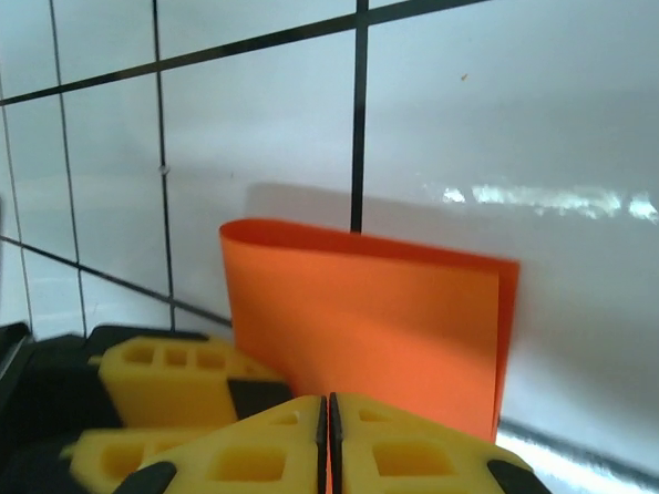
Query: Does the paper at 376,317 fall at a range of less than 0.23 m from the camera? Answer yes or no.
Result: Yes
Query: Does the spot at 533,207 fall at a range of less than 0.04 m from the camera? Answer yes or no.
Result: No
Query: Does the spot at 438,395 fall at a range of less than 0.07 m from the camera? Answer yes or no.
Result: No
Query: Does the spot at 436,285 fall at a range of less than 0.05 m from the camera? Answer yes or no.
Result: No
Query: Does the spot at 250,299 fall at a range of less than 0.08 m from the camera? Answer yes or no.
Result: No
